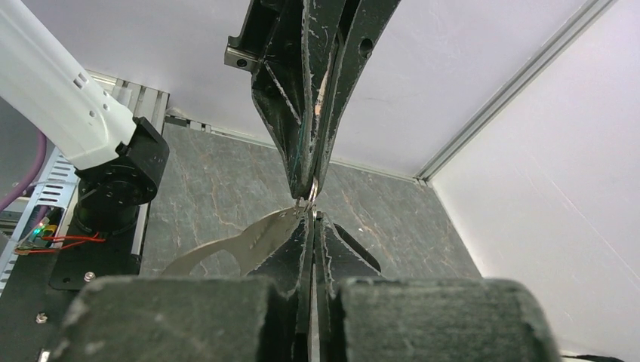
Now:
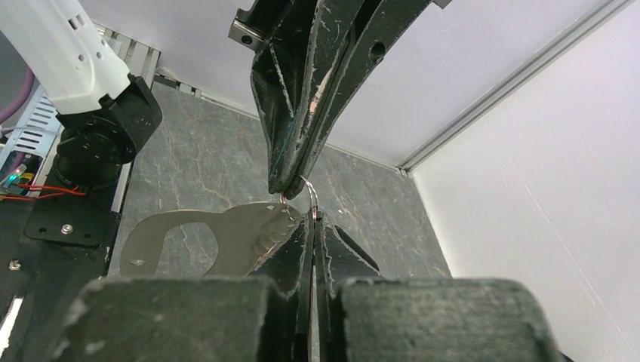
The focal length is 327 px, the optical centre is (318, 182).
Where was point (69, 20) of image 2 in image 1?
[74, 80]
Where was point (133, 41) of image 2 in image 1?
[142, 87]
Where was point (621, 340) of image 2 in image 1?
out of view
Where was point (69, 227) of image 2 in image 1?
[92, 274]
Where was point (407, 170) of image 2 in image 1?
[425, 179]
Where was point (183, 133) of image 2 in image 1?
[196, 169]
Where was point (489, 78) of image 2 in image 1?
[497, 77]
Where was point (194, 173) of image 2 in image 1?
[210, 207]
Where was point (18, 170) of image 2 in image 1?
[41, 223]
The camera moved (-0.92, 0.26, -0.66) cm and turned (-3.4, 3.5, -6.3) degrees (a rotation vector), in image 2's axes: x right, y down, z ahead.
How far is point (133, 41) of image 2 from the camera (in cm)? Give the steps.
In image 1: (142, 87)
Lens distortion: small
Without the rotation = (142, 87) rotated by (3.4, -3.5, 6.3) degrees = (125, 41)
Shift in x = 125 - 133 = -8 px, too small to triangulate
Estimated depth: about 59.1 cm
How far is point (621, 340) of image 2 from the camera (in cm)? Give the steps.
In image 1: out of view, so can't triangulate
Estimated depth: about 54.5 cm
